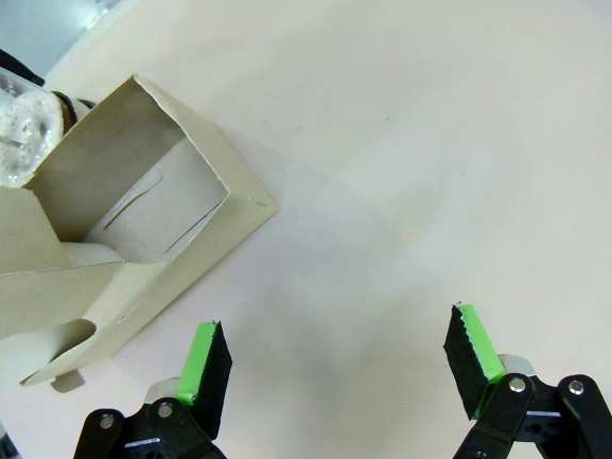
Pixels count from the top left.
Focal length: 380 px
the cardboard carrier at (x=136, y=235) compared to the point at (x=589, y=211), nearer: the point at (x=589, y=211)
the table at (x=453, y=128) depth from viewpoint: 228 millimeters
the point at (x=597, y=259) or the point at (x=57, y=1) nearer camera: the point at (x=597, y=259)
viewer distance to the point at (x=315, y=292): 238 millimeters
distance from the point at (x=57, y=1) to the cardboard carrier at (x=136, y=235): 2006 millimeters
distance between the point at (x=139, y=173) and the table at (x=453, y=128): 215 millimeters
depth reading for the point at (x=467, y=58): 228 millimeters
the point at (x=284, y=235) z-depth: 243 millimeters
